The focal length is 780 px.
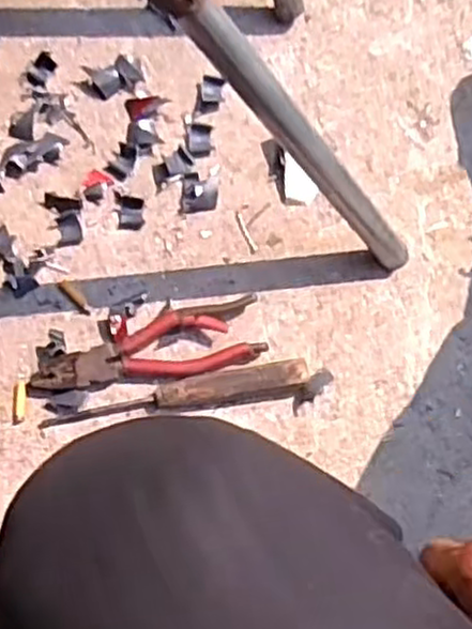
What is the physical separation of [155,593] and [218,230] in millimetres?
502

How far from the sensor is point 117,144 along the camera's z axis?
2.255 ft

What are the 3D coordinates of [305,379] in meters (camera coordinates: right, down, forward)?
(0.056, 0.053, 0.644)

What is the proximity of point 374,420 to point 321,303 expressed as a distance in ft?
0.353

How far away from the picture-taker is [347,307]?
67.5 centimetres

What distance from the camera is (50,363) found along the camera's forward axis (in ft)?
2.131

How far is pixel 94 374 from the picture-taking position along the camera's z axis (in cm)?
64.8

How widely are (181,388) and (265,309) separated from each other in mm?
100

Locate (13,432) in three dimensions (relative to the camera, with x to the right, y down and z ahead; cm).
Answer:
(-18.9, 10.0, 64.9)

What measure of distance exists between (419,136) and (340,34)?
4.44 inches

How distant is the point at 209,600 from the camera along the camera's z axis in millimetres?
202

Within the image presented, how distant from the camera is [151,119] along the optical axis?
0.690 meters

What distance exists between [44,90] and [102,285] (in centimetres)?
18.2

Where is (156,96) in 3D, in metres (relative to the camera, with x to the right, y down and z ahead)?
(-0.070, -0.191, 0.693)

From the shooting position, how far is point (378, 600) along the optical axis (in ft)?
0.749

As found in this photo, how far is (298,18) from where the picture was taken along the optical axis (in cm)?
70.3

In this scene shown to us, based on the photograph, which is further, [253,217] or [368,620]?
[253,217]

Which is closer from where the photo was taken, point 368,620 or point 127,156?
point 368,620

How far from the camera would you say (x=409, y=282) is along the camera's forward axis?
26.64 inches

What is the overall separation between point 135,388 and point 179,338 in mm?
57

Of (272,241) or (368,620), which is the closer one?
(368,620)
